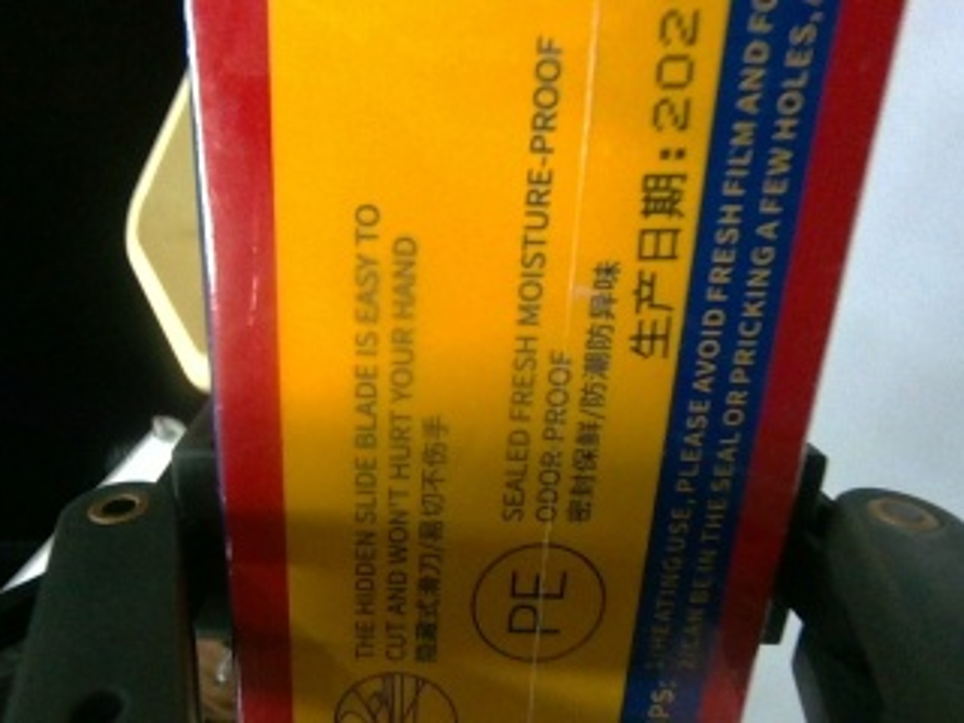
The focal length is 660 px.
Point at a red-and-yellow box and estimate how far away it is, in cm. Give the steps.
Location: (516, 347)
Opposite edges: (215, 361), (820, 361)
Size in the image = 820 − 215 = 605 px
True size ≈ 6.0 cm
Distance from the camera = focal length × true size ÷ size in the image = 660 × 6.0 ÷ 605 = 6.5 cm
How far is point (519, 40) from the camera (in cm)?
5.6
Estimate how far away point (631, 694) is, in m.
0.077
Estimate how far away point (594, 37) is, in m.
0.056
